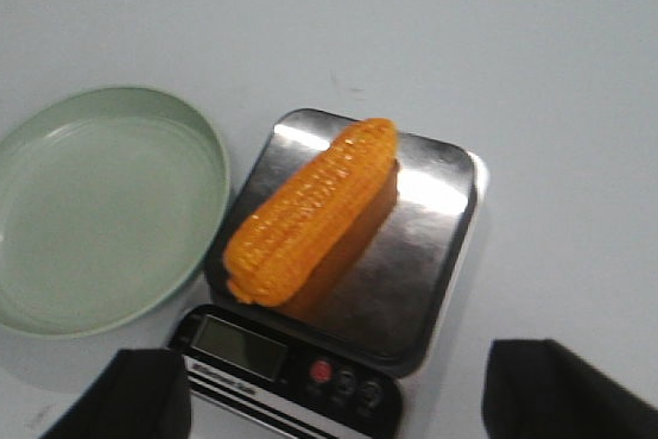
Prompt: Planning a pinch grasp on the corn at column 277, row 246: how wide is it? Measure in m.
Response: 0.044

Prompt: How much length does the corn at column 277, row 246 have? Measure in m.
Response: 0.133

